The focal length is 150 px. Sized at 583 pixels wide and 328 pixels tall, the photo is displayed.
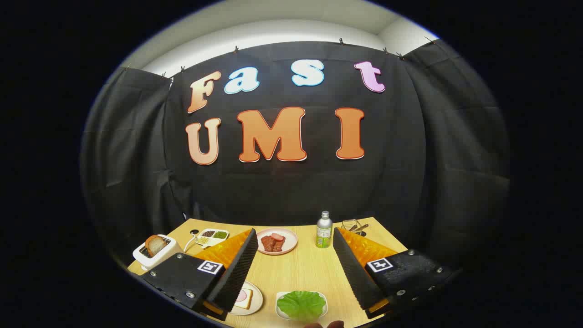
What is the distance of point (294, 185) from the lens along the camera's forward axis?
0.789 m

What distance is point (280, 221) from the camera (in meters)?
0.831

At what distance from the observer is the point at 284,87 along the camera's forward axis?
69.9 centimetres

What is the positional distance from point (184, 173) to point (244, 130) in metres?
0.616

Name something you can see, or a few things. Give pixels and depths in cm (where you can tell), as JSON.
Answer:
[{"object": "white tray", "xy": [279, 309]}, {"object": "wooden table", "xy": [300, 273], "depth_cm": 38.2}, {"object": "browned slice", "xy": [155, 244]}]

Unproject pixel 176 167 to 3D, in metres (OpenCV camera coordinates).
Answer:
(-0.903, -0.019, 0.856)

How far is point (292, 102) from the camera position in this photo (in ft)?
2.336

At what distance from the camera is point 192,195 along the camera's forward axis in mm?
927

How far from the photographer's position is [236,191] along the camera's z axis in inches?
32.78

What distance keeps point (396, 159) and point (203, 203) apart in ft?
4.251

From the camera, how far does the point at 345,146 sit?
2.414ft

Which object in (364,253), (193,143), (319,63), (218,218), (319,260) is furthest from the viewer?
(218,218)

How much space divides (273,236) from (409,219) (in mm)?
759

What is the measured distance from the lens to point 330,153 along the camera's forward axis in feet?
2.446

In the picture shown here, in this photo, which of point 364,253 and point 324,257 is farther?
point 324,257

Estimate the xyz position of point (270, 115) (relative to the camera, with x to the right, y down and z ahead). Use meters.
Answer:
(-0.136, -0.326, 0.729)

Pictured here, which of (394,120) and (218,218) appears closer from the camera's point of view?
(394,120)

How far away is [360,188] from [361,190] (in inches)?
0.61
